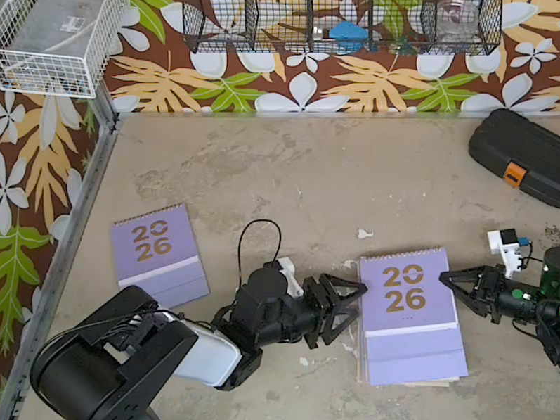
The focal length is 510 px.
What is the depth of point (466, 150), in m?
1.164
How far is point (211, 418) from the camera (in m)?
0.818
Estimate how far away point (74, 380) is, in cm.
46.6
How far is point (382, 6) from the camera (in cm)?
100.7
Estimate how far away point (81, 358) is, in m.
0.479
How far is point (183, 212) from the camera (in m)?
1.054
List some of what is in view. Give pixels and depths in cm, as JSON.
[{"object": "black tool case orange latch", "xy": [551, 168], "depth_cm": 106.1}, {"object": "blue object in basket", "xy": [350, 38], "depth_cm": 95.6}]
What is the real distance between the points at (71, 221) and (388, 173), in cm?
69.2
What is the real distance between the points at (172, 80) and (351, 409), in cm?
80.4
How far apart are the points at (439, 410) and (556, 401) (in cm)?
19.0
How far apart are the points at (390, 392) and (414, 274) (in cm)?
19.2
